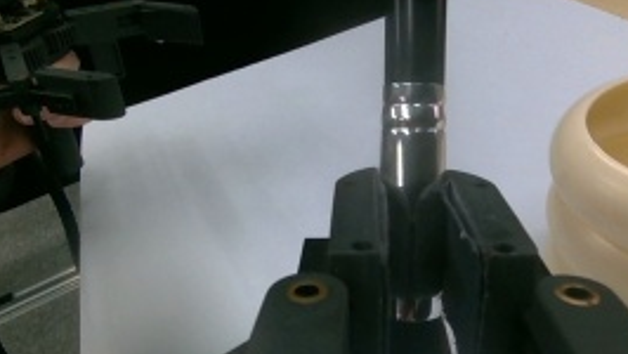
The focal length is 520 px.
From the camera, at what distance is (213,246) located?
346 mm

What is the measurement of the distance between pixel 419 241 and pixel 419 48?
0.03m

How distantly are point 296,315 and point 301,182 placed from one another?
0.31 metres

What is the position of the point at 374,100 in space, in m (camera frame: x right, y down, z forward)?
(0.053, -0.066, 0.440)

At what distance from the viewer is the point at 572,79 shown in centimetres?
39.4

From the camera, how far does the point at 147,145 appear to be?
0.47 metres

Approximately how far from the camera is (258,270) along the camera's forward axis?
0.32 metres

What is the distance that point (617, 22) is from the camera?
444mm

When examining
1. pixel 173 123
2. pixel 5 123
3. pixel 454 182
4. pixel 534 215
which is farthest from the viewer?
pixel 173 123

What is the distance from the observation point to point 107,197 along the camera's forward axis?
42.1 cm

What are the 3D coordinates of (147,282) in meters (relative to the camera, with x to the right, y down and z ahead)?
(-0.104, 0.067, 0.335)

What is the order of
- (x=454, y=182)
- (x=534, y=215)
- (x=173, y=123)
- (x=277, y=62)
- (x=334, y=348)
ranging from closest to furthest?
(x=334, y=348) → (x=454, y=182) → (x=534, y=215) → (x=173, y=123) → (x=277, y=62)

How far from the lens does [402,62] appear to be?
0.08 metres

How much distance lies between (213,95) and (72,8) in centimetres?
18.6

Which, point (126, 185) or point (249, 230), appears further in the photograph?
point (126, 185)

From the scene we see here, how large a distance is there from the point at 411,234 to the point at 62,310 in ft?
4.71

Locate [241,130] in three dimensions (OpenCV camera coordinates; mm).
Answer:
(-60, -39, 451)

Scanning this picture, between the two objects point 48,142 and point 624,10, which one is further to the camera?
point 624,10

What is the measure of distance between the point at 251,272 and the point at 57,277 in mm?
1302

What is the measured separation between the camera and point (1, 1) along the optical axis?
304mm

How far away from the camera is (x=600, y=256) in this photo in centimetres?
19.6

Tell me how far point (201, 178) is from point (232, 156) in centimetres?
3.1
